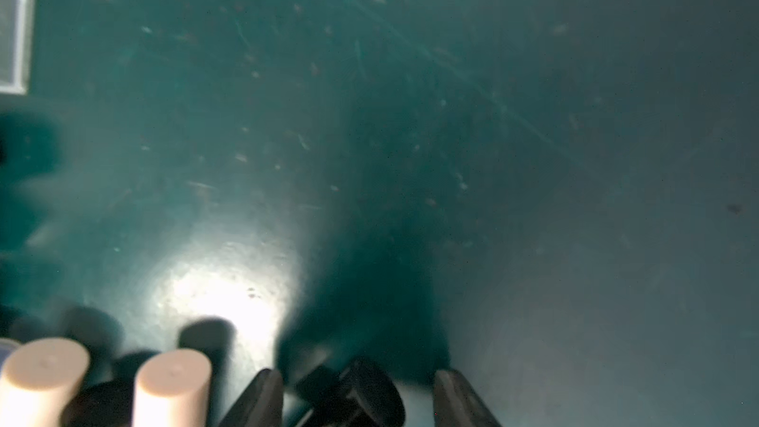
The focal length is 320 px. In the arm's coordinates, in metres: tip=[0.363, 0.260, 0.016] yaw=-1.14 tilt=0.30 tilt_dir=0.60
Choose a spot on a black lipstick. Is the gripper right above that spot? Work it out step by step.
Black lipstick: at (343, 422)
Going straight down, the gripper lands at: (352, 389)
Offset right in the image ≈ -0.001 m
Offset up in the image ≈ 0.004 m
Image right, in the arm's axes = (cos(yaw), sin(yaw)) = (cos(-1.14), sin(-1.14)) = (0.418, -0.909)
Image up, in the arm's axes = (-sin(yaw), cos(yaw)) = (0.909, 0.418)
Move = offset right · image right + offset up · image up = -0.001 · (0.418, -0.909) + 0.004 · (0.909, 0.418) = (0.003, 0.003) m
New position = tip + move = (0.363, 0.260) + (0.003, 0.003) = (0.366, 0.263) m
Length of the move = √(0.003² + 0.003²) = 0.004 m
Lined up (within 0.02 m)? 0.004 < 0.02, so yes
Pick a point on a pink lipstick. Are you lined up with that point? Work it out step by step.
Pink lipstick: at (167, 413)
Going straight down, the gripper lands at: (352, 389)
Offset right in the image ≈ -0.050 m
Offset up in the image ≈ 0.000 m
Image right, in the arm's axes = (cos(yaw), sin(yaw)) = (cos(-1.14), sin(-1.14)) = (0.418, -0.909)
Image up, in the arm's axes = (-sin(yaw), cos(yaw)) = (0.909, 0.418)
Move = offset right · image right + offset up · image up = -0.050 · (0.418, -0.909) + 0.000 · (0.909, 0.418) = (-0.021, 0.045) m
New position = tip + move = (0.363, 0.260) + (-0.021, 0.045) = (0.342, 0.305) m
Length of the move = √((-0.021)² + 0.045²) = 0.050 m
Lined up (within 0.02 m)? 0.050 ≥ 0.02, so no
